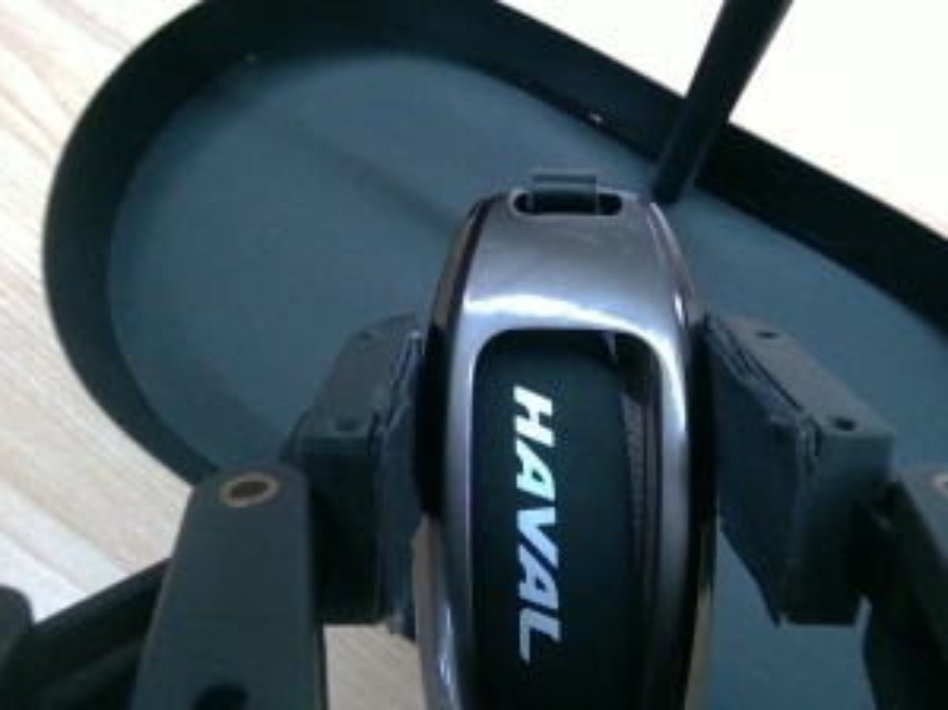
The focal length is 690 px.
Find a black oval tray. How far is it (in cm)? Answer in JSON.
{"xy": [150, 125], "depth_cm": 21.6}
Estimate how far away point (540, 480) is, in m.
0.088
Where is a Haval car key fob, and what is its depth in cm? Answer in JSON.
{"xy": [559, 473], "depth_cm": 8.8}
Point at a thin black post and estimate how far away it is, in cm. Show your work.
Pixel: (730, 58)
Edges: (702, 57), (747, 81)
Span in pixels = √((747 − 702)² + (81 − 57)²) = 51 px
Actual span ≈ 1.1 cm
Distance = focal length × actual span / span in pixels = 690 × 1.1 / 51 = 14.9 cm
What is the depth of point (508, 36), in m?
0.205
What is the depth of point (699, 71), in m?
0.153
